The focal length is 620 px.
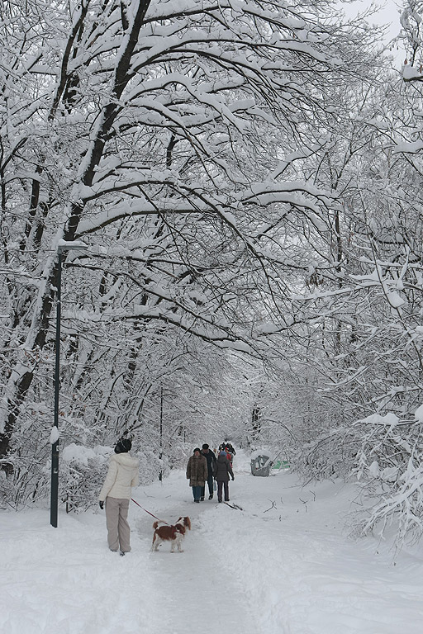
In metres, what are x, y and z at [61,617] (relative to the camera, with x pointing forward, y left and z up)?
(5.72, 1.38, -2.77)

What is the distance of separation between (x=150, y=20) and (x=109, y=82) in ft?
3.64

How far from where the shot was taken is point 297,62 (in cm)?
973

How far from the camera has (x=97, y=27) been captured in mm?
10727

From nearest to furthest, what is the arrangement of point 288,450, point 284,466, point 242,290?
point 242,290, point 288,450, point 284,466

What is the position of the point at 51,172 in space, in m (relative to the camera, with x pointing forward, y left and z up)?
(10.25, 2.64, 2.38)

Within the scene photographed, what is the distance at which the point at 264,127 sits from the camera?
35.9 ft

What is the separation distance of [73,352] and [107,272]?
3.43m

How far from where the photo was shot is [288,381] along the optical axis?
11320 mm

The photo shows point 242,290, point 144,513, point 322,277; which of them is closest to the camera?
point 322,277

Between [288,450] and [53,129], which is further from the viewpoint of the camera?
[288,450]

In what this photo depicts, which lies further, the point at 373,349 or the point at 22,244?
the point at 22,244

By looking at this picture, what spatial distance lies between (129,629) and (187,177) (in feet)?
27.4

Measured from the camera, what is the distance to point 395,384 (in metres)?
10.2

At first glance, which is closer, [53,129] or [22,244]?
[53,129]

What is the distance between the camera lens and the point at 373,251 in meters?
7.56

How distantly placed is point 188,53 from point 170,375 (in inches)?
374

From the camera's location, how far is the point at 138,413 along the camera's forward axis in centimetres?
1848

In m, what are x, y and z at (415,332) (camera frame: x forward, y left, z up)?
(7.18, -2.37, -0.18)

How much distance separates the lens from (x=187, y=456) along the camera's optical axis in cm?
2620

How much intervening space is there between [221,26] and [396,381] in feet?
21.2

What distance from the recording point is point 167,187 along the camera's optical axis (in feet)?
38.3

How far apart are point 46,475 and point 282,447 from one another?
12.6 metres
